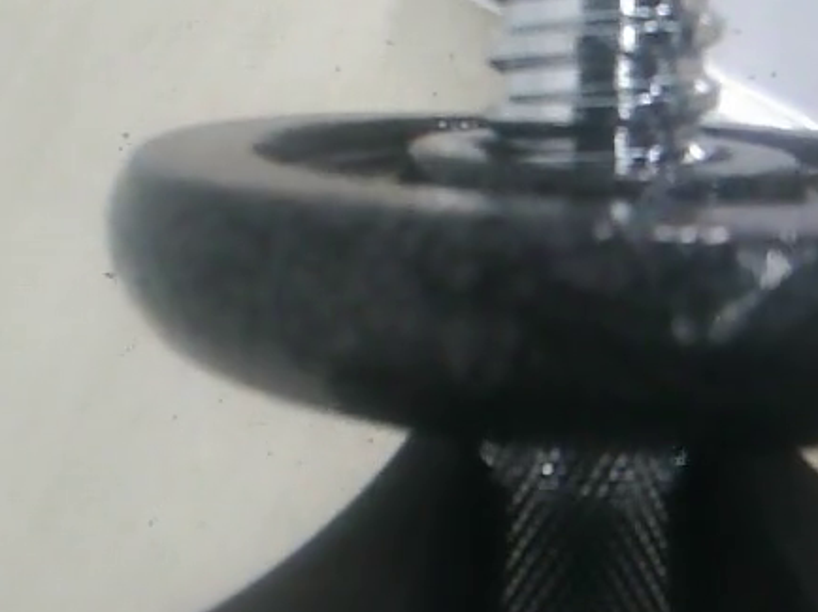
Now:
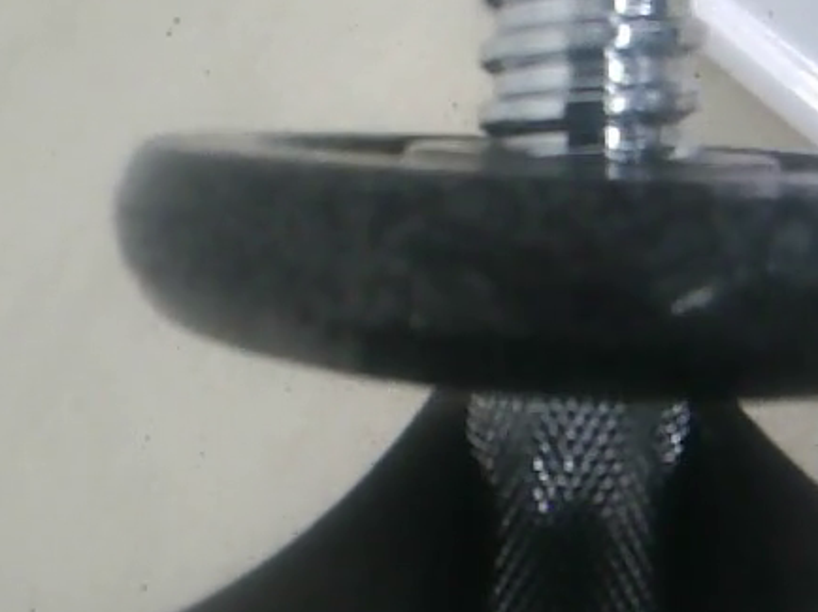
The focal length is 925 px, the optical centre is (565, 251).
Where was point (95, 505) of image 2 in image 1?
[79, 579]
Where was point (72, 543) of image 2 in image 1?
out of view
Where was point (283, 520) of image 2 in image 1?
[252, 563]
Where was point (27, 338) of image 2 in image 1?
[1, 431]
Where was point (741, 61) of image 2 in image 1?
hidden
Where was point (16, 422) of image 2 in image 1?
out of view
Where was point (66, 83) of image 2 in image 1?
[13, 187]
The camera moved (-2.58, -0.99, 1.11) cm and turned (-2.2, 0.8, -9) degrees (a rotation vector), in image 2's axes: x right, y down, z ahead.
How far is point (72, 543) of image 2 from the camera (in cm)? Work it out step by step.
In image 1: out of view, so can't triangulate
Depth by eye: about 26.4 cm
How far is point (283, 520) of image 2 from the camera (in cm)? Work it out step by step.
In image 1: (252, 563)
Lens distortion: small
Corrected for the turn = (252, 563) rotated by (2.2, -0.8, 9) degrees = (199, 472)
Shift in x = 199 - 283 = -84 px
Pixels from centre = 199 - 565 = -366 px
Depth = (focal length * move right - pixels from centre * move ahead) / shift = (925 * (-2.58) - (-366) * 1.11) / (-84) = (-2386.5 - (-406.26)) / (-84) = -1980.24 / (-84) = 23.6 cm
